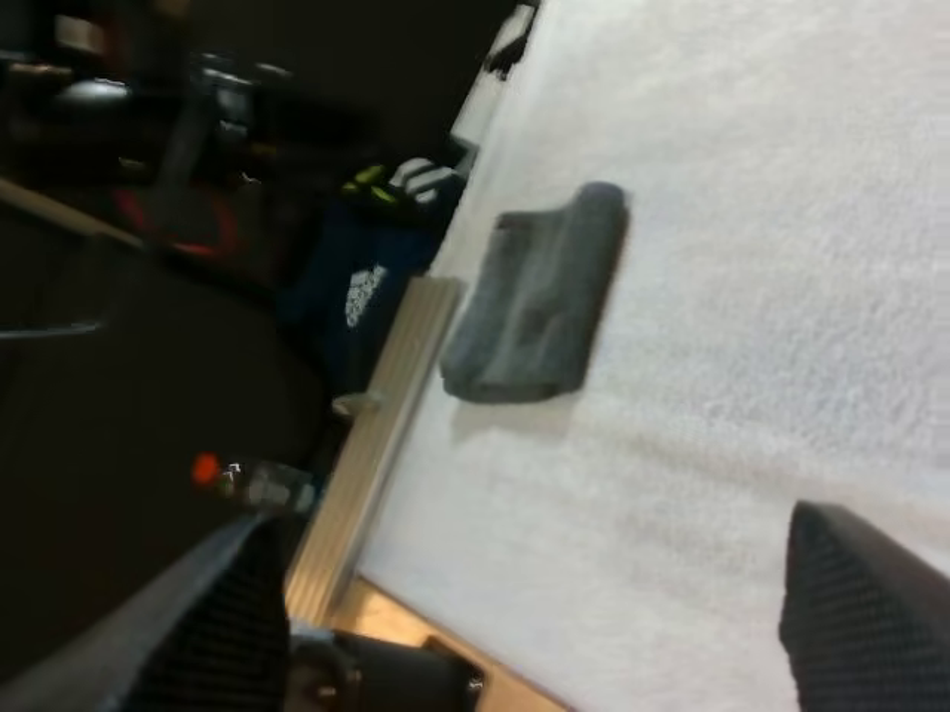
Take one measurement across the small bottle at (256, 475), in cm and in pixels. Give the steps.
True size ≈ 6.8 cm
Edges: (250, 505), (260, 460)
Size in the image = sqrt((260 - 250)^2 + (505 - 460)^2) = 46 px
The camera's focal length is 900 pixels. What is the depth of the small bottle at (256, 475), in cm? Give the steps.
Distance from the camera = focal length * true size / size in the image = 900 * 6.8 / 46 = 133.0 cm
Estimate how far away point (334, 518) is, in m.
0.773
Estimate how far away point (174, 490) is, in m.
1.358
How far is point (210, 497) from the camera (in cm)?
138.0
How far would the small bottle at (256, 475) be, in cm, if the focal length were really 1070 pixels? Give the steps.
Distance from the camera = focal length * true size / size in the image = 1070 * 6.8 / 46 = 158.2 cm
